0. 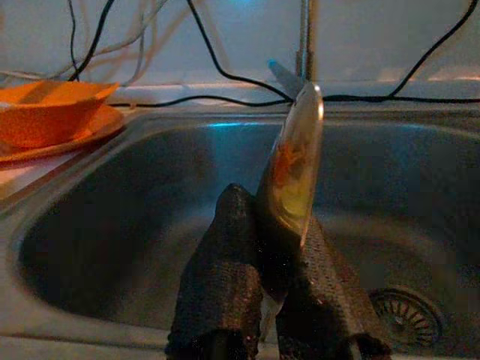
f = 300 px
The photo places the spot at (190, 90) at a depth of 50 centimeters.
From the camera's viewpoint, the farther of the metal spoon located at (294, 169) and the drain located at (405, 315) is the drain.
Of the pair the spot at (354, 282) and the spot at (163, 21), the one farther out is the spot at (163, 21).
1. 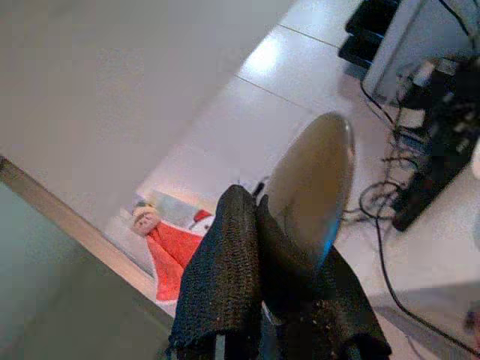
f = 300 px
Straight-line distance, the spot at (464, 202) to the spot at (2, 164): 123 centimeters.
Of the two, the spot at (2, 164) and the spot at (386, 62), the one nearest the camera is the spot at (386, 62).
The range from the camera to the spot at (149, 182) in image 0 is 41 centimeters.
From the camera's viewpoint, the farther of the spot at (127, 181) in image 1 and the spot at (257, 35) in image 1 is the spot at (257, 35) in image 1.
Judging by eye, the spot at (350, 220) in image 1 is 72 centimeters from the camera.
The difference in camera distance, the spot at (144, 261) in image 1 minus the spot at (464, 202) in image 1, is 34 centimeters.
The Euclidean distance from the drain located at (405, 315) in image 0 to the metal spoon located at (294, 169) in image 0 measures 38 centimeters.
